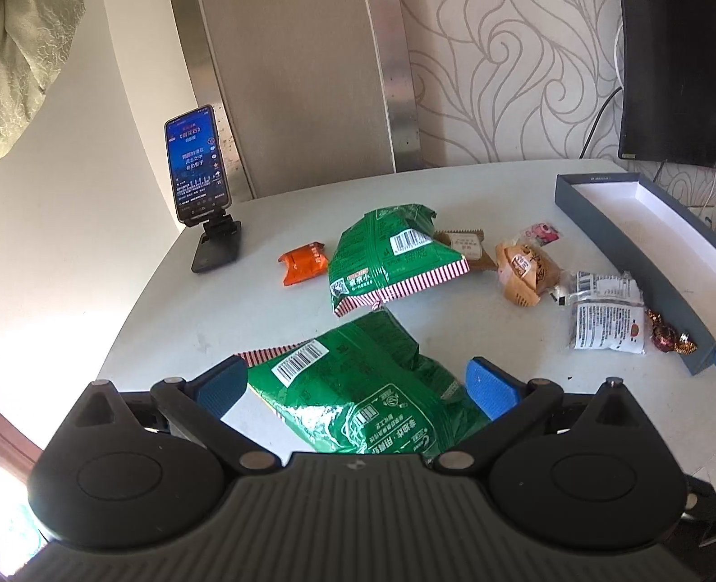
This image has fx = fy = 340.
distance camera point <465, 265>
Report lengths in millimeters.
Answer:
246 mm, roughly.
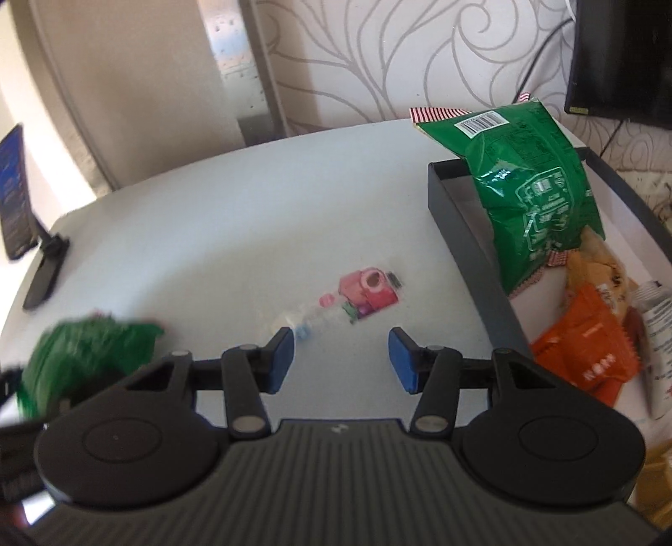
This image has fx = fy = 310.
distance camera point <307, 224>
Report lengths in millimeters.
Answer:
243 mm, roughly.
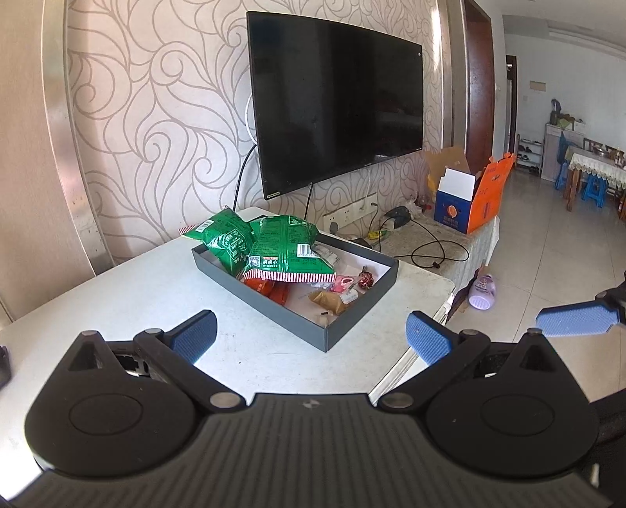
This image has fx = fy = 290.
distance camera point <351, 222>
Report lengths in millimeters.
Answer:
1259 mm, roughly.
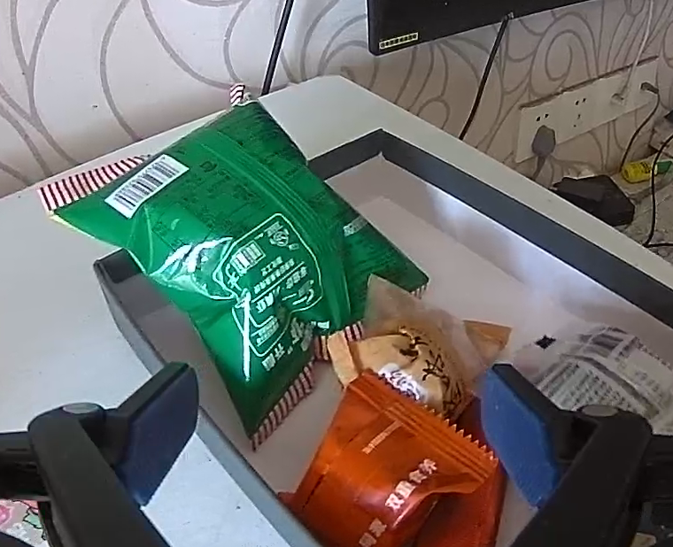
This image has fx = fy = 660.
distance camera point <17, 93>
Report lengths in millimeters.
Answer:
481 mm, roughly.
